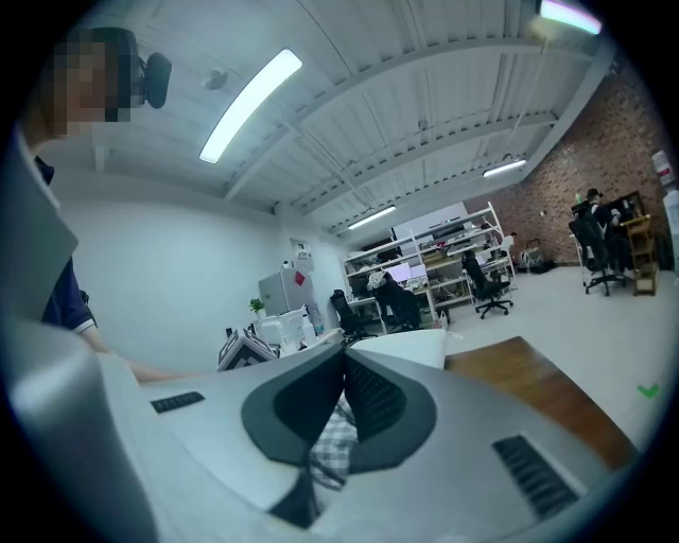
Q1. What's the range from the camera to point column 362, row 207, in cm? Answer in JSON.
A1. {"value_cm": 364.9}

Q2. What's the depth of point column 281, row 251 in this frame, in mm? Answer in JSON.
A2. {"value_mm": 2515}

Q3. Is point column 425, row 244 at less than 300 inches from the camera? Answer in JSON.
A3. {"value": true}

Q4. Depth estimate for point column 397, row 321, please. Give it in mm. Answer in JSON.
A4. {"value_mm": 2224}

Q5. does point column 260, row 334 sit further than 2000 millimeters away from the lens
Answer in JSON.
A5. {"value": false}

